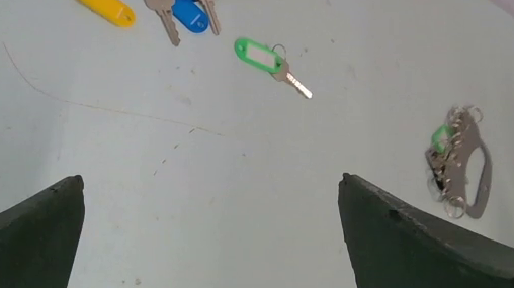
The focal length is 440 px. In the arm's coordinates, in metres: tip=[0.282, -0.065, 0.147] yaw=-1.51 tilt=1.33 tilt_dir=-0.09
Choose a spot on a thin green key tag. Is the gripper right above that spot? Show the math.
Thin green key tag: pixel (255, 54)
Where the gripper would land: (93, 247)
Gap right in the image ≈ 0.124 m
Gap up in the image ≈ 0.176 m
Image right, in the arm's axes = (cos(yaw), sin(yaw)) = (cos(-1.51), sin(-1.51)) = (0.061, -0.998)
Image up, in the arm's axes = (-sin(yaw), cos(yaw)) = (0.998, 0.061)
Move = gap right × image right + gap up × image up = 0.124 × (0.061, -0.998) + 0.176 × (0.998, 0.061) = (0.183, -0.113) m
Target = tip + move = (0.282, -0.065) + (0.183, -0.113) = (0.465, -0.178) m
Length of the move = √(0.183² + (-0.113)²) = 0.215 m
Lined up (within 0.02 m)? 0.215 ≥ 0.02, so no
